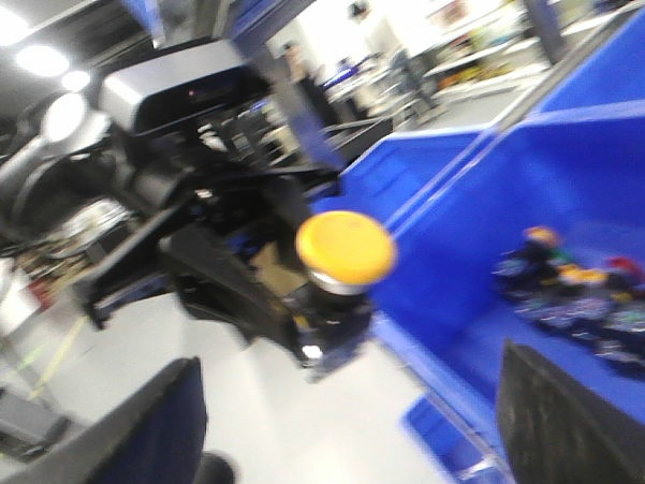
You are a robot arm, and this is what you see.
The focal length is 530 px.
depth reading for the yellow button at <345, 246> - 0.204m.
